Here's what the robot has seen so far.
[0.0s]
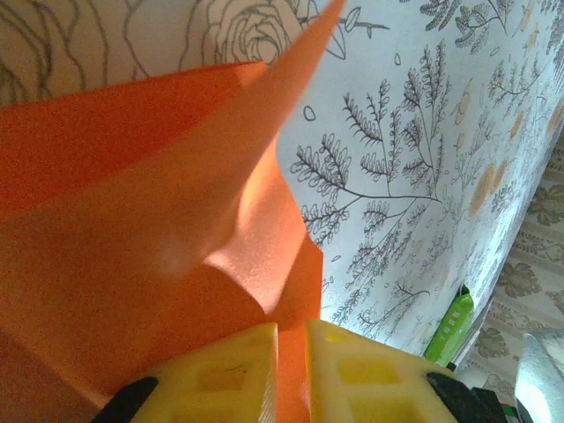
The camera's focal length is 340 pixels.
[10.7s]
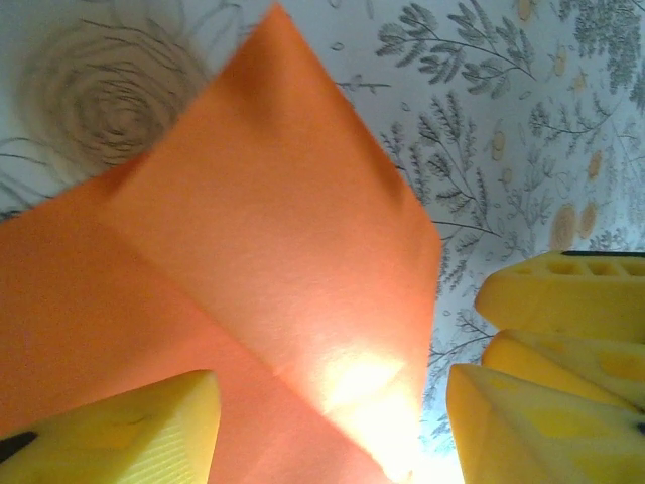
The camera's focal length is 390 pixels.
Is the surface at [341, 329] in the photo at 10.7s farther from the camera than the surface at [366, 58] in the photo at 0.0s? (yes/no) Yes.
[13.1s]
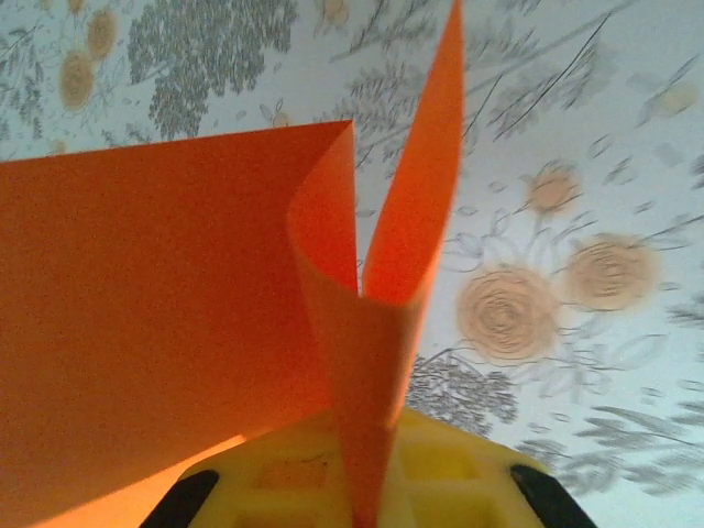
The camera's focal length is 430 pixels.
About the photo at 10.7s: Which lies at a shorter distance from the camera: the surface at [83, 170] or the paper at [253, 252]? surface at [83, 170]
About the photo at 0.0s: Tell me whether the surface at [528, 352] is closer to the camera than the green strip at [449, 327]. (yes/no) Yes.
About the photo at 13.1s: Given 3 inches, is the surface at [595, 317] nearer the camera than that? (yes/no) No.
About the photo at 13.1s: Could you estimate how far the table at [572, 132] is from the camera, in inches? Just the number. 6.4
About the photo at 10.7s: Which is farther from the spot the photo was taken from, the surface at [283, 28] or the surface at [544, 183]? surface at [544, 183]
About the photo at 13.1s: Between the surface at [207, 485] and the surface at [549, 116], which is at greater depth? surface at [549, 116]
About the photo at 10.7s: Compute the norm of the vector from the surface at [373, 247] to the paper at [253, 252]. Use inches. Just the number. 1.9
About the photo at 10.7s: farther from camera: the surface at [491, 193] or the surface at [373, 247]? surface at [491, 193]
